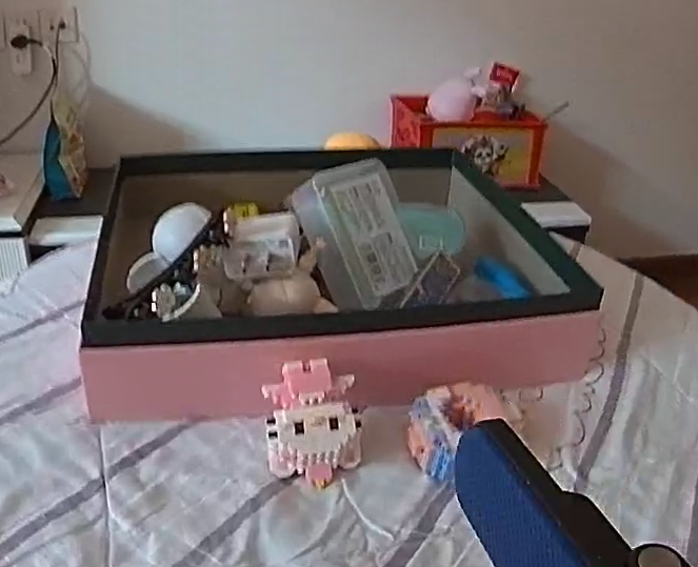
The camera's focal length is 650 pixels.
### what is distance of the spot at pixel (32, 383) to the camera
0.320 m

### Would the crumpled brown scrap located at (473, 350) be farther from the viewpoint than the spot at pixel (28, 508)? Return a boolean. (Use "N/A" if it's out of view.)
N/A

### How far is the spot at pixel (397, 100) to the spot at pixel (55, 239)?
0.844 m

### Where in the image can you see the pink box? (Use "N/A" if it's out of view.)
(335, 362)

